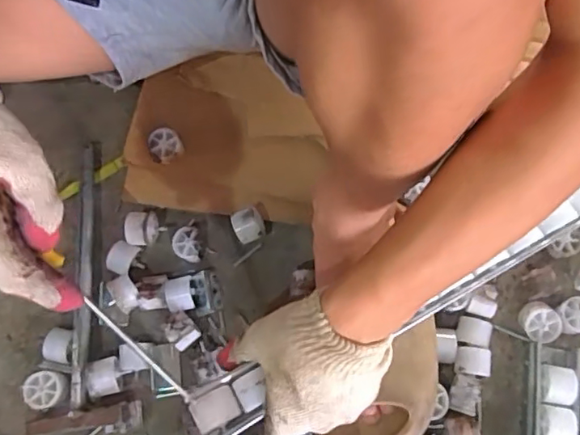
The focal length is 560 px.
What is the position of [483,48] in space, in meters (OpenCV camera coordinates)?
(0.083, -0.072, 0.238)

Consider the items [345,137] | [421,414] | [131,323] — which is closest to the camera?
[345,137]

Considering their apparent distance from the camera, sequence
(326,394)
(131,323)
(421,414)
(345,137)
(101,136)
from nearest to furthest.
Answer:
(345,137) < (326,394) < (421,414) < (131,323) < (101,136)

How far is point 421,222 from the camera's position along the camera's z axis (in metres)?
0.348

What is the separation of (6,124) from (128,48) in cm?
25.3

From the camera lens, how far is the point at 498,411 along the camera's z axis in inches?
21.68

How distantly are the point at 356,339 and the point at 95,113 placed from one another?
448 millimetres

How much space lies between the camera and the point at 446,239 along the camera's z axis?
337 mm

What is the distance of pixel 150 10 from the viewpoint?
51.4 centimetres

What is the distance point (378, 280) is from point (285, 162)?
28.4 cm

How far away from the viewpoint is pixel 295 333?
39.1 centimetres

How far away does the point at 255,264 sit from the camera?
602 millimetres

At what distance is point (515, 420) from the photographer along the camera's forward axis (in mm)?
544

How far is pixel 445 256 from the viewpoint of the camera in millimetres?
339

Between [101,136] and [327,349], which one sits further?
[101,136]

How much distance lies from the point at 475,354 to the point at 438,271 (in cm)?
23.9

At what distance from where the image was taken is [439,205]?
13.46 inches

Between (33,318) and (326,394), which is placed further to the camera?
(33,318)

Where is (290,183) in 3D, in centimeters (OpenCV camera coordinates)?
(0.1, -3.7, 61.4)

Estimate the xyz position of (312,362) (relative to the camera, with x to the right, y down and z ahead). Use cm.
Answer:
(1.6, 10.0, 38.9)

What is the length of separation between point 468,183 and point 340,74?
104 mm

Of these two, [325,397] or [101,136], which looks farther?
[101,136]

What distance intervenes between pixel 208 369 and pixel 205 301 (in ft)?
0.246
